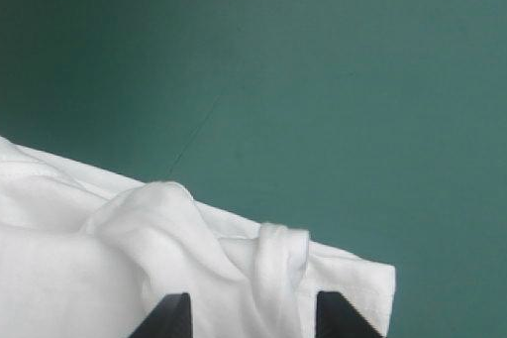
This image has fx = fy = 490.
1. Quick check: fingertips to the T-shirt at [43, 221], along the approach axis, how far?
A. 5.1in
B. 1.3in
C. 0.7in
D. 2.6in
D.
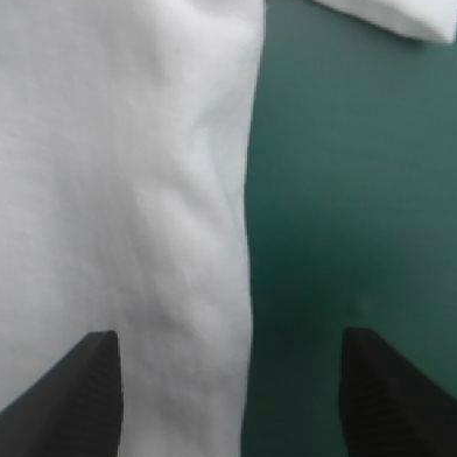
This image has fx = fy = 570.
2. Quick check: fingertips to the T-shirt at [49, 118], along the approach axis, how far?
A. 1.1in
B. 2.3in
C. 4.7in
A.
